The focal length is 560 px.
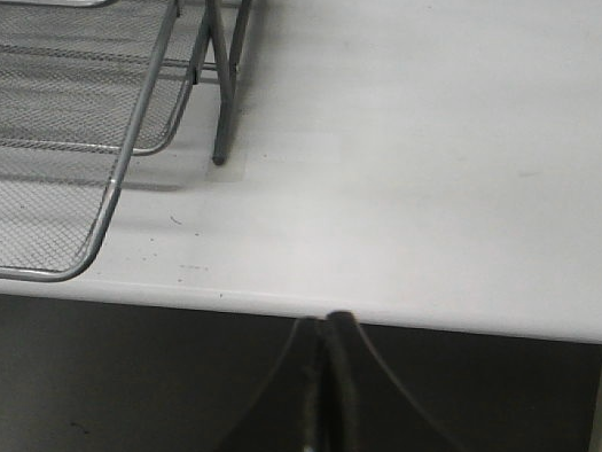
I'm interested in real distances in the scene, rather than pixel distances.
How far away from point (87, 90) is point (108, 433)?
78.9cm

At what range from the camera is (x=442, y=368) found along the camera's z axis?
1.06 m

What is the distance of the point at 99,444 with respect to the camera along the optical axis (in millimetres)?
1068

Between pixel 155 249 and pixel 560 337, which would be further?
pixel 155 249

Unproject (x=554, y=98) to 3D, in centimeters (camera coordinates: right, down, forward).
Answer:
(21.5, -10.8, 47.2)

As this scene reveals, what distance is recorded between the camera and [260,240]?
41.7 cm

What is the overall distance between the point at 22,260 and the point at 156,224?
9.6cm

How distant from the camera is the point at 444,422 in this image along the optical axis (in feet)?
3.37

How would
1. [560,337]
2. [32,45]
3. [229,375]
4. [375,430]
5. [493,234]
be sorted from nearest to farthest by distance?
[375,430] < [560,337] < [493,234] < [32,45] < [229,375]

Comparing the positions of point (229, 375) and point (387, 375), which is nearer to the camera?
point (387, 375)

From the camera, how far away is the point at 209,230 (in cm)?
42.3

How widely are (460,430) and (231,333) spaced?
0.45 meters

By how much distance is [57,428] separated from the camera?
3.572 ft

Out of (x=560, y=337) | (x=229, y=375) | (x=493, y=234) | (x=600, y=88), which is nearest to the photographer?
(x=560, y=337)

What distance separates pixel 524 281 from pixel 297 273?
0.519ft

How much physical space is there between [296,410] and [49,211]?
16.03 inches

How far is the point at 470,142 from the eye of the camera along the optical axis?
45.3 cm

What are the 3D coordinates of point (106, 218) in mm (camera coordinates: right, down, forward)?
(-101, -4, 299)

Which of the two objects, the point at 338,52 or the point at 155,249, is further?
the point at 338,52

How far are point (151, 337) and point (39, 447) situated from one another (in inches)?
10.70

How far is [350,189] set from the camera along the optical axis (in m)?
0.44

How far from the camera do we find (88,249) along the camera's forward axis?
300mm

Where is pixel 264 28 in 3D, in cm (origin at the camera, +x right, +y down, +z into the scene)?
(-3.5, -18.7, 52.9)
